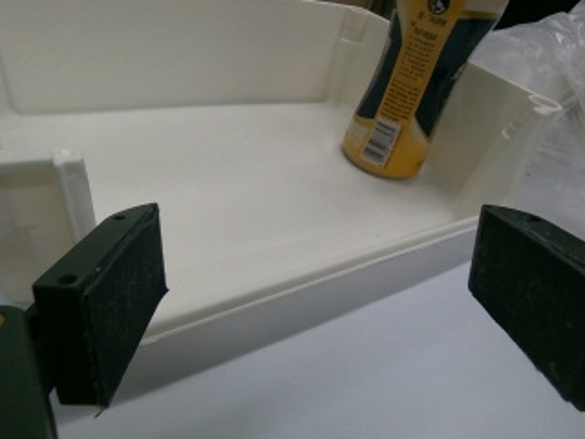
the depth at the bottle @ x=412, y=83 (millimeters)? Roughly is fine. 249 millimeters
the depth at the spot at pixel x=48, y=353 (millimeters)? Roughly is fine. 64 millimeters
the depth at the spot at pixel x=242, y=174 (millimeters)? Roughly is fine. 250 millimeters
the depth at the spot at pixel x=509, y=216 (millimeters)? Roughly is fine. 94 millimeters
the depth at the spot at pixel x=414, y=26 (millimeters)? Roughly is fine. 234 millimeters
